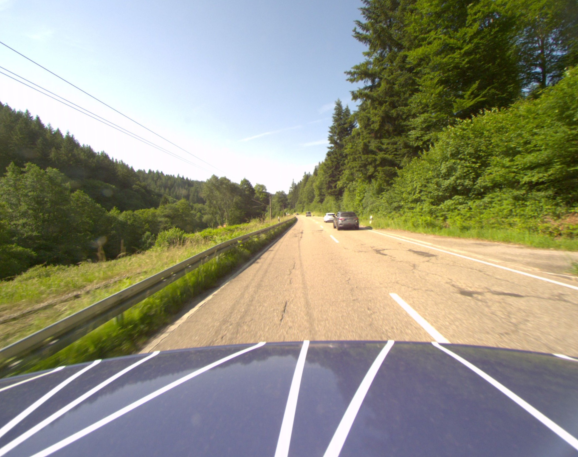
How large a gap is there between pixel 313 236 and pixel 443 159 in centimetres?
1027

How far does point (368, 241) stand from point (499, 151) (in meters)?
8.88

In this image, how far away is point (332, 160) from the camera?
199 feet

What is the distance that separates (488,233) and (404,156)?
1558cm

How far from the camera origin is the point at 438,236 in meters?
14.2

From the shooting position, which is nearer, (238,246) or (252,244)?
(238,246)

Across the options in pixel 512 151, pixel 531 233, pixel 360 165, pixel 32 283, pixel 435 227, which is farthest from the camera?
pixel 360 165

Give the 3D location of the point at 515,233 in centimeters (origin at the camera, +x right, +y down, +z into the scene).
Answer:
(951, 23, 979)

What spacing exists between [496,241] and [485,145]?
22.2 ft

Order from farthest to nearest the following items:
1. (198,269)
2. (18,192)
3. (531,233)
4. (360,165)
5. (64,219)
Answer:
(64,219), (18,192), (360,165), (531,233), (198,269)

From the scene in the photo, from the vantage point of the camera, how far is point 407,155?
24.2m

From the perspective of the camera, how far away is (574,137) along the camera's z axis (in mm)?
9146

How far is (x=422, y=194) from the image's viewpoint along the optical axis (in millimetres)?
18736

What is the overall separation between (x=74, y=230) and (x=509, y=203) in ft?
307

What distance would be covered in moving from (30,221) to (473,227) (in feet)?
269

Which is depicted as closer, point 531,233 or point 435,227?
point 531,233

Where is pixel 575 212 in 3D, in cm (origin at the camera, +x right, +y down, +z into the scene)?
(1244, -68, 990)

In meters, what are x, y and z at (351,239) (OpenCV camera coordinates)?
(3.76, 0.63, 14.60)

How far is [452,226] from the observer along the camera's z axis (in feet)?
48.4

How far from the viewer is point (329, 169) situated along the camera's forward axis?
64.2m

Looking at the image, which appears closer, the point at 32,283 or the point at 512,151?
the point at 512,151

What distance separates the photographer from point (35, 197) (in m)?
59.4

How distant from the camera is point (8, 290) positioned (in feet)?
53.6
